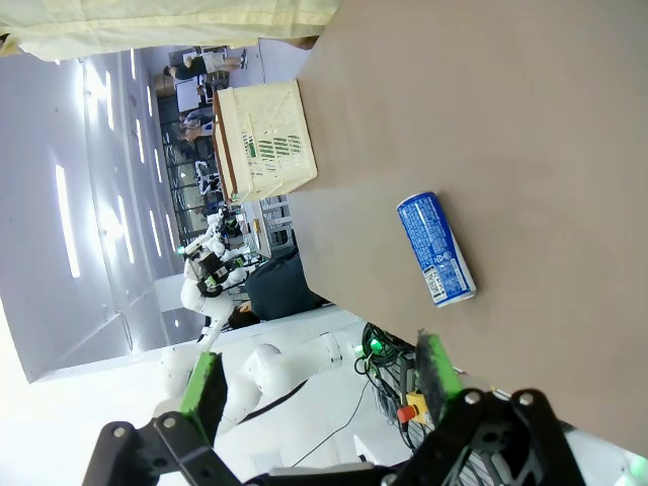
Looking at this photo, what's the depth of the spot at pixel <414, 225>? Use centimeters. 42.6
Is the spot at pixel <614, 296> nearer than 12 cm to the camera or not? no
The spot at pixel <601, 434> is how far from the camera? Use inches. 9.5
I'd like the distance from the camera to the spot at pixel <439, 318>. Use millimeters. 503
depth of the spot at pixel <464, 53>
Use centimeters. 32.6
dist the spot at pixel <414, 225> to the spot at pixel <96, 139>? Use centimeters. 455.0
